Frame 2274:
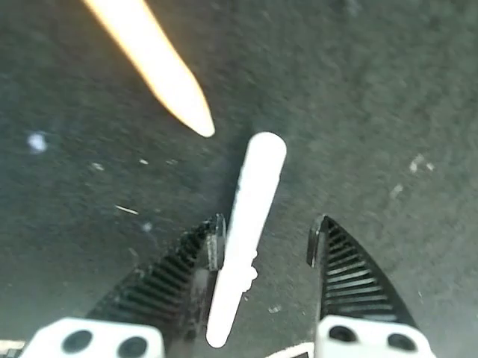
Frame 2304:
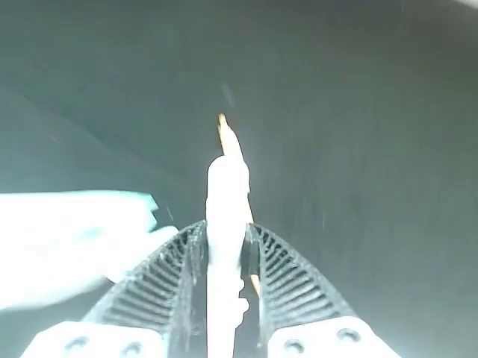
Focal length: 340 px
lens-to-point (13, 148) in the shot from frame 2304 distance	32 centimetres
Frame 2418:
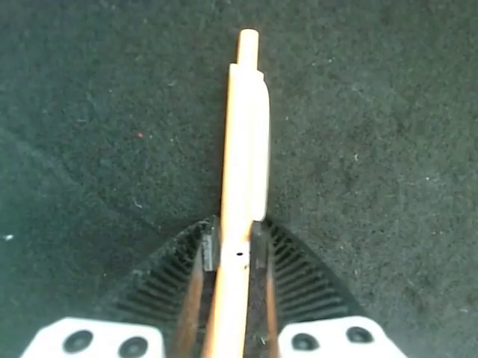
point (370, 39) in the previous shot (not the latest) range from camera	32 centimetres
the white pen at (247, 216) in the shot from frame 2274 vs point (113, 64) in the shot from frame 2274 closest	point (113, 64) in the shot from frame 2274
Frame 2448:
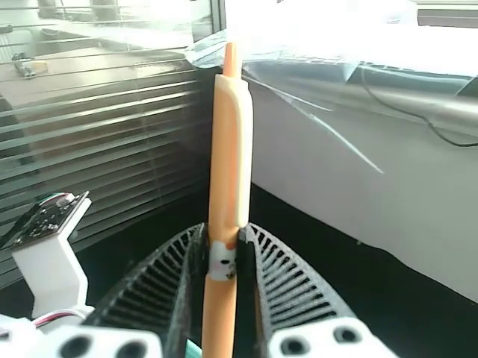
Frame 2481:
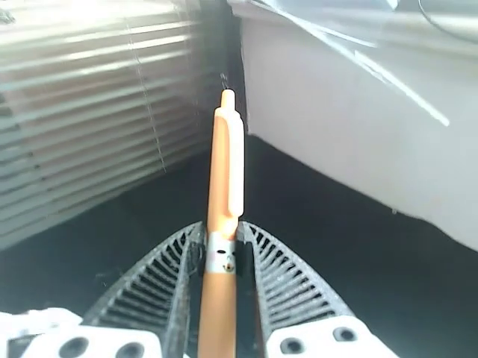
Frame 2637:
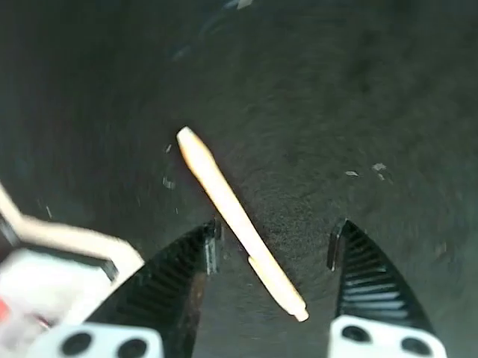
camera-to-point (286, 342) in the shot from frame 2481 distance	8 centimetres
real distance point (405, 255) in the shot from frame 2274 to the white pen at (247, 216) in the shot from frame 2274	9 centimetres
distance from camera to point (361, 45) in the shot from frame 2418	15 centimetres
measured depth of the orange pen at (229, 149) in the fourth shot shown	13 centimetres
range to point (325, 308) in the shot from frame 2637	24 centimetres
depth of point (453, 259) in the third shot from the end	51 centimetres
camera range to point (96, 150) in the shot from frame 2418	15 centimetres
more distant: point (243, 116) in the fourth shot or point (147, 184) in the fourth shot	point (147, 184) in the fourth shot
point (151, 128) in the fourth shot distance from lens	76 centimetres
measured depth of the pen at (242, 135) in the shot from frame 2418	14 centimetres
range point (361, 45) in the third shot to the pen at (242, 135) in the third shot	7 centimetres
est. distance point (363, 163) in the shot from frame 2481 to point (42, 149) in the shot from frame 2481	55 centimetres
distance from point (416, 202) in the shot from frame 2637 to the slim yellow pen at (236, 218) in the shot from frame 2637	11 centimetres
